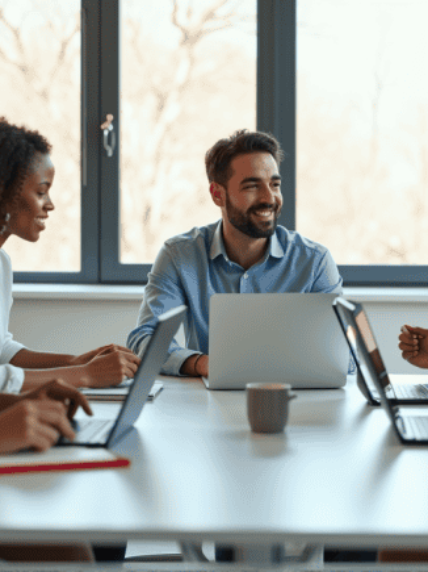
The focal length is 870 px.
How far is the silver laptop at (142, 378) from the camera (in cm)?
147.8
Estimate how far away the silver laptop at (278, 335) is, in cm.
197.0
